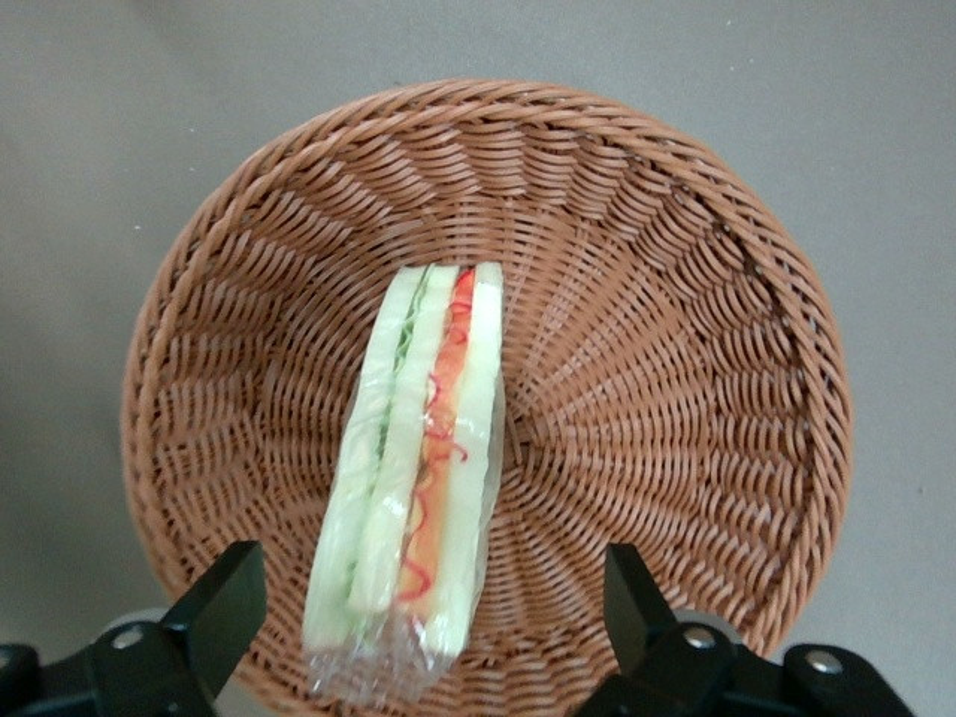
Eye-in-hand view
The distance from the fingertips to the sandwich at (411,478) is 1 in.
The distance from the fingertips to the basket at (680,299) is 6 in.
